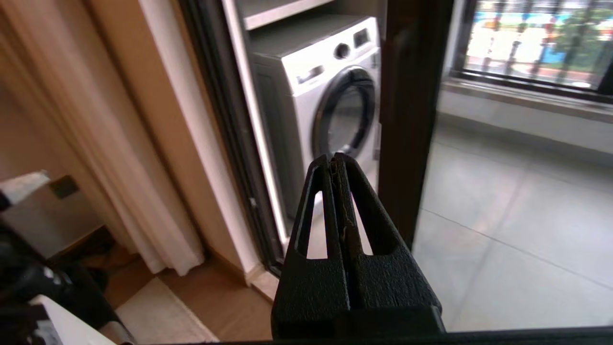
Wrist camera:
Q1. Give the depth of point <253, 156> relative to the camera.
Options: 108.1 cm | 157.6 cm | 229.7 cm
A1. 108.1 cm

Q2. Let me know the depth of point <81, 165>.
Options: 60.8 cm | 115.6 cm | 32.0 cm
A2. 115.6 cm

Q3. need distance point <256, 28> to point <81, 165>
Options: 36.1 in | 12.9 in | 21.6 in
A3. 36.1 in

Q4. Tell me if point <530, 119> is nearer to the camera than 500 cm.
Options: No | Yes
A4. Yes

